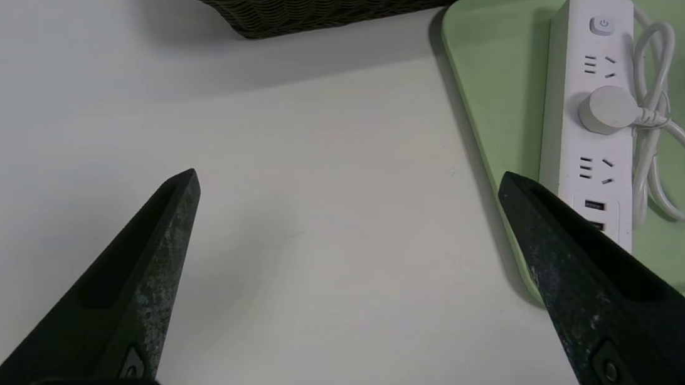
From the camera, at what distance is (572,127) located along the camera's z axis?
292 millimetres

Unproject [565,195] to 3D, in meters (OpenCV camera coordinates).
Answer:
(0.148, 0.002, 0.277)

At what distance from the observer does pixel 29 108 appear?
0.330 metres

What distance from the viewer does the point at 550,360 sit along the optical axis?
0.899ft

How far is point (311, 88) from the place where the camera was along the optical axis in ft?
1.110

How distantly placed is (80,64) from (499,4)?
1.225ft

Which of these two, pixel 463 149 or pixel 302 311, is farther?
pixel 463 149

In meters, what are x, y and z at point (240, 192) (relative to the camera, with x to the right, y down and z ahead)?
(-0.079, 0.000, 0.308)

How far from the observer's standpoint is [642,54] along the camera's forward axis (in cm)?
30.5

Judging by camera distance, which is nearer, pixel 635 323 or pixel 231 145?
pixel 635 323

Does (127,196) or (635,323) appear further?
(127,196)

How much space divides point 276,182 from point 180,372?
150 mm

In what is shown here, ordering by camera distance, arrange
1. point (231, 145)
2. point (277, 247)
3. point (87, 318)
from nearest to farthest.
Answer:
point (87, 318) → point (277, 247) → point (231, 145)

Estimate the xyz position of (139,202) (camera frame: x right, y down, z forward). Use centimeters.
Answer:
(-15.8, 0.8, 30.5)

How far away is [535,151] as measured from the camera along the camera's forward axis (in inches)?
12.62

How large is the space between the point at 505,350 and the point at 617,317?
0.223 m

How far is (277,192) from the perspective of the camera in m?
0.309

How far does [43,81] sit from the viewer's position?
339mm

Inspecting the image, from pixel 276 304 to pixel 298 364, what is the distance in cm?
4.3

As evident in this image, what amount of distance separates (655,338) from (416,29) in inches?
13.12

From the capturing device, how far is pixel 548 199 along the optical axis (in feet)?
0.361

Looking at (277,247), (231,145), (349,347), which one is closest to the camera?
(349,347)

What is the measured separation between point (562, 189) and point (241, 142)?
0.776 ft
